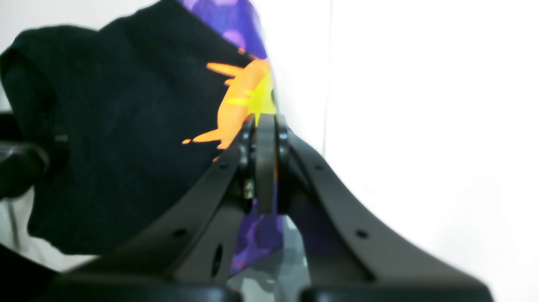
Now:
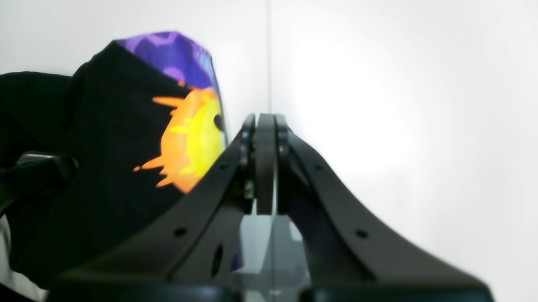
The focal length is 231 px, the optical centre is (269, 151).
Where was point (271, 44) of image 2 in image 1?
[338, 13]
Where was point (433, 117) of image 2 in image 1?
[518, 114]
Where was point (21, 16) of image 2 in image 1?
out of view
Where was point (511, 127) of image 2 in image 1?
out of view
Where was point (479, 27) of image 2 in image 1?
out of view
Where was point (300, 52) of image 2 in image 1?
[371, 25]
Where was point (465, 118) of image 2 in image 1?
out of view
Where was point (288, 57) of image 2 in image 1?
[357, 30]
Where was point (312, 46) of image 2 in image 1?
[385, 20]
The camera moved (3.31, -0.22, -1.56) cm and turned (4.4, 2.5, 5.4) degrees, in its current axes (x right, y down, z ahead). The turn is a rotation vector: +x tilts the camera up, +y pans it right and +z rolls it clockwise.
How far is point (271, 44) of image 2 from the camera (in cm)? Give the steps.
Same point in image 1: (338, 13)
Lens distortion: small
Without the rotation = (338, 13) rotated by (-4.4, -2.5, -5.4) degrees = (313, 32)
Disparity in x = 313 - 271 = 42 px
Pixels from centre = 313 - 269 = 44 px
Depth = (focal length * move right - pixels from centre * move ahead) / disparity = (231 * 3.31 - 44 * (-1.56)) / 42 = (764.61 - (-68.64)) / 42 = 833.25 / 42 = 19.8 cm
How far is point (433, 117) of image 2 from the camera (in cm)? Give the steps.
Same point in image 1: (518, 114)
Lens distortion: small
Without the rotation = (518, 114) rotated by (-4.4, -2.5, -5.4) degrees = (491, 112)
Disparity in x = 491 - 433 = 58 px
Pixels from centre = 491 - 269 = 222 px
Depth = (focal length * move right - pixels from centre * move ahead) / disparity = (231 * 3.31 - 222 * (-1.56)) / 58 = (764.61 - (-346.32)) / 58 = 1110.93 / 58 = 19.2 cm
